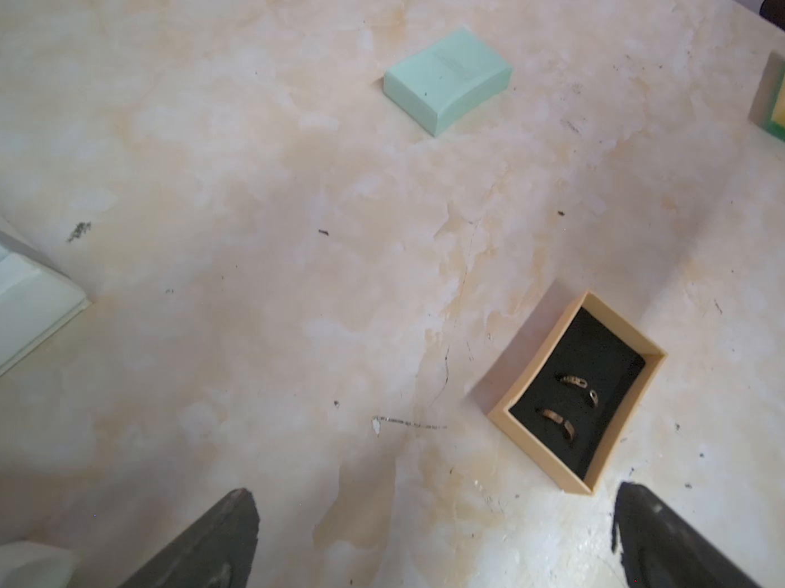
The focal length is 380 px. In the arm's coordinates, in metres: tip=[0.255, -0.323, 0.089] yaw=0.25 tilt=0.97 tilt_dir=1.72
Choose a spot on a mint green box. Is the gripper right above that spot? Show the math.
Mint green box: pixel (447, 79)
Where the gripper would land: (408, 512)
Offset right in the picture ≈ 0.018 m
Offset up in the picture ≈ 0.242 m
Picture right, in the arm's axes = (cos(yaw), sin(yaw)) = (cos(0.25), sin(0.25)) = (0.969, 0.247)
Picture up, in the arm's axes = (-sin(yaw), cos(yaw)) = (-0.247, 0.969)
Move = offset right × picture right + offset up × picture up = 0.018 × (0.969, 0.247) + 0.242 × (-0.247, 0.969) = (-0.042, 0.239) m
Target = tip + move = (0.255, -0.323) + (-0.042, 0.239) = (0.213, -0.084) m
Distance to move = √((-0.042)² + 0.239²) = 0.243 m
Lined up (within 0.02 m)? 0.243 ≥ 0.02, so no
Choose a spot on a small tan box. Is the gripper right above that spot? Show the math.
Small tan box: pixel (589, 302)
Where the gripper would land: (408, 512)
Offset right in the picture ≈ 0.092 m
Offset up in the picture ≈ 0.091 m
Picture right, in the arm's axes = (cos(yaw), sin(yaw)) = (cos(0.25), sin(0.25)) = (0.969, 0.247)
Picture up, in the arm's axes = (-sin(yaw), cos(yaw)) = (-0.247, 0.969)
Move = offset right × picture right + offset up × picture up = 0.092 × (0.969, 0.247) + 0.091 × (-0.247, 0.969) = (0.067, 0.111) m
Target = tip + move = (0.255, -0.323) + (0.067, 0.111) = (0.322, -0.212) m
Distance to move = √(0.067² + 0.111²) = 0.130 m
Lined up (within 0.02 m)? 0.130 ≥ 0.02, so no
